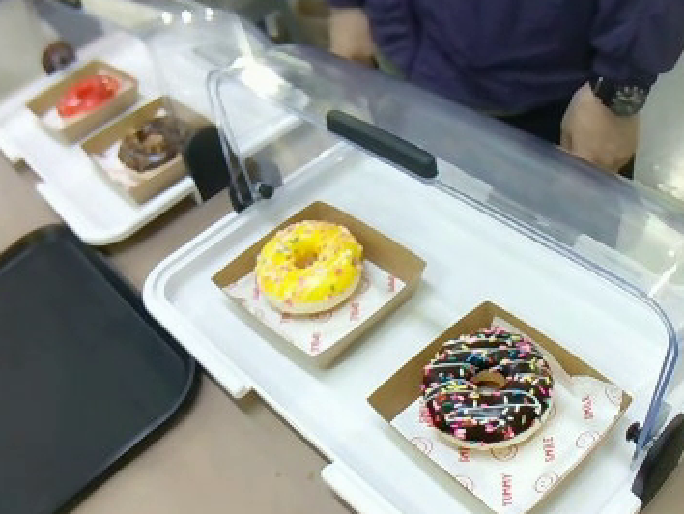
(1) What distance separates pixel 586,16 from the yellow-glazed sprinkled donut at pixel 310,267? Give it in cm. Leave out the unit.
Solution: 39.9
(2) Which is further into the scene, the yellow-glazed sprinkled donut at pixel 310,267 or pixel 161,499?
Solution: yellow-glazed sprinkled donut at pixel 310,267
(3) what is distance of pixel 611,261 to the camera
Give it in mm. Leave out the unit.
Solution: 351
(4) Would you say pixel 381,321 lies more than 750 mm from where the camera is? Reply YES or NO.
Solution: NO
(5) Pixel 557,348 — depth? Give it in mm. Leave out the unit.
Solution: 486
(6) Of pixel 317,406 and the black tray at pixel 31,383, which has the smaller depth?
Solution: pixel 317,406
